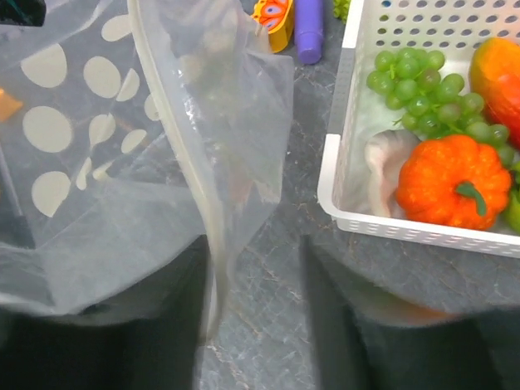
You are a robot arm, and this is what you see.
<question>Should a person facing the camera turn left to look at the orange pumpkin?</question>
<answer>yes</answer>
<question>To tow the orange pumpkin toward the nearer side edge of the picture, do you pull it right?</question>
<answer>yes</answer>
